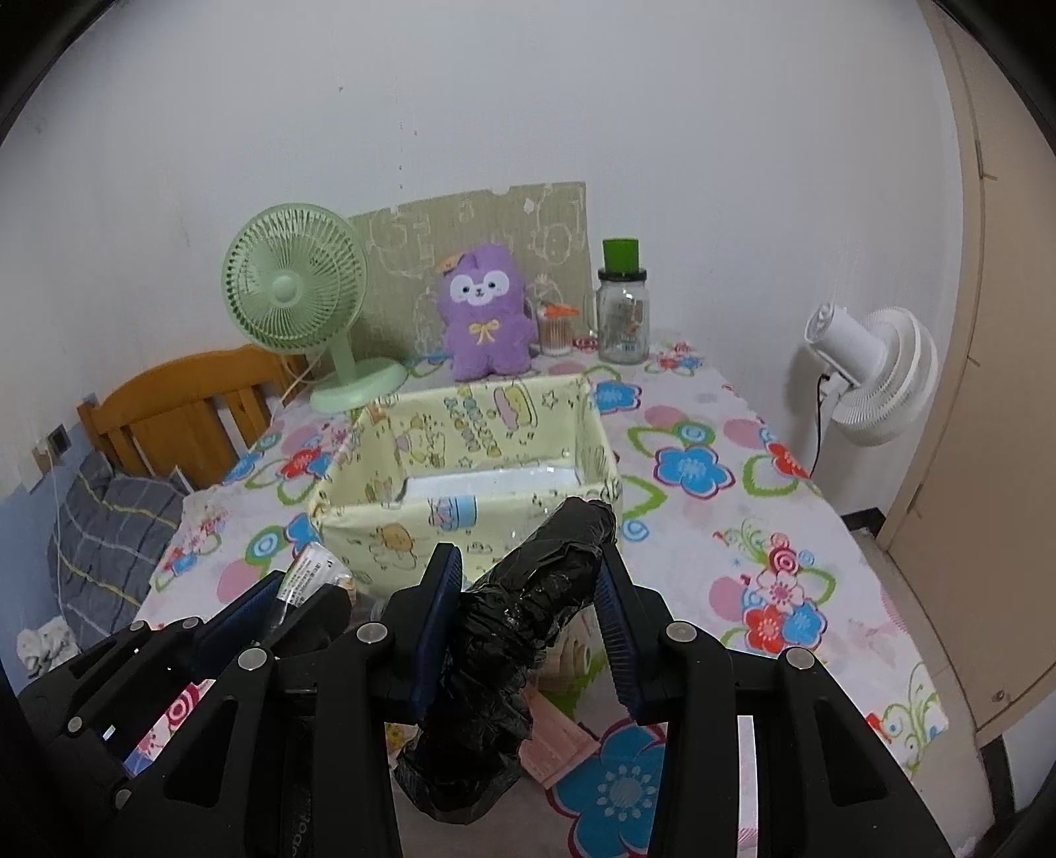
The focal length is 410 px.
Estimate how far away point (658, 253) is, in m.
0.62
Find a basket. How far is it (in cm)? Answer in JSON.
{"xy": [344, 489], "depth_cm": 27.1}
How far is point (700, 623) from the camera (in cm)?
23.9
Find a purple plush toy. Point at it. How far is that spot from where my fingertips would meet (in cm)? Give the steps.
Where the fingertips would meet: at (528, 564), depth ≈ 12.9 cm
Purple plush toy: at (489, 311), depth ≈ 56.8 cm
Ahead = object depth - fingertip depth = 56.8 - 12.9 = 43.9 cm
Right of the fingertips ≈ -5.3 cm
Down from the fingertips ≈ -24.2 cm
Total distance = √(ahead² + right² + down²) = √(43.9² + (-5.3)² + (-24.2)²) = 50.4 cm
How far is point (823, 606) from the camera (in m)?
0.22
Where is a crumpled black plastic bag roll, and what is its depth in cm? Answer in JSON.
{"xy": [522, 614], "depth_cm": 9.0}
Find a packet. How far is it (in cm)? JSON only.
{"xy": [307, 575], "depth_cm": 12.3}
